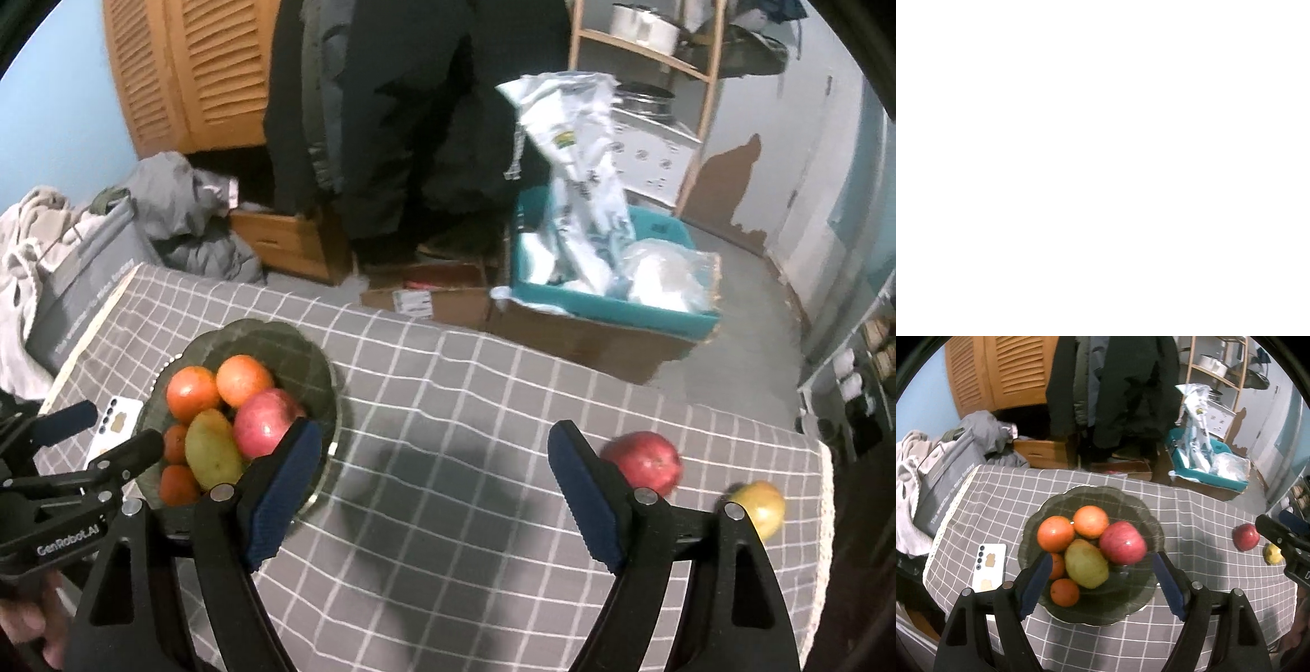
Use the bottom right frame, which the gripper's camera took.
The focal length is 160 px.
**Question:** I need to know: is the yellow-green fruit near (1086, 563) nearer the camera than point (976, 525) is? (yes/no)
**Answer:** yes

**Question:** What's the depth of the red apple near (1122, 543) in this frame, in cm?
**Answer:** 22.8 cm from the camera.

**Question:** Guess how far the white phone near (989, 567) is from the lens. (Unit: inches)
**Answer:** It's about 9.4 in away.

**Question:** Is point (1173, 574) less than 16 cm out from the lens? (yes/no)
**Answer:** yes

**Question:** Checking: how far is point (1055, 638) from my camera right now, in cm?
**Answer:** Close to 18.4 cm.

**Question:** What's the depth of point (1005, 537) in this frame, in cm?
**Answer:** About 29.1 cm.

